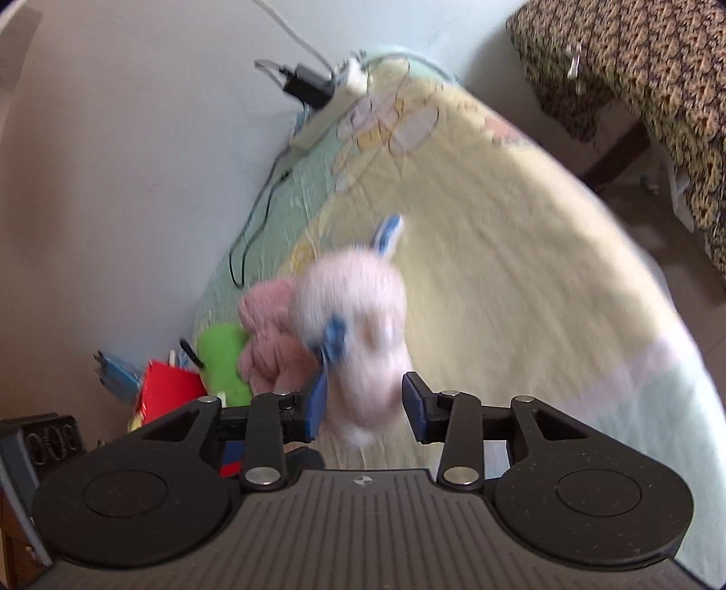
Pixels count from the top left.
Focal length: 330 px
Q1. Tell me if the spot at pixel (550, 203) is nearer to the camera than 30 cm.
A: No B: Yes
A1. B

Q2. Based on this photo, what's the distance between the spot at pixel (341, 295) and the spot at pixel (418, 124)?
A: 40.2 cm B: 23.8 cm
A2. B

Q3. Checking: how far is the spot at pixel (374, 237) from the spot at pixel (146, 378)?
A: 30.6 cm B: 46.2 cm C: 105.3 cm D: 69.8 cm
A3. A

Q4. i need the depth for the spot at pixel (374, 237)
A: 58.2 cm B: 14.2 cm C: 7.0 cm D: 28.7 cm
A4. D

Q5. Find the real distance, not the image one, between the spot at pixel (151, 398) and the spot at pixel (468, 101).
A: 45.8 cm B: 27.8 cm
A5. A

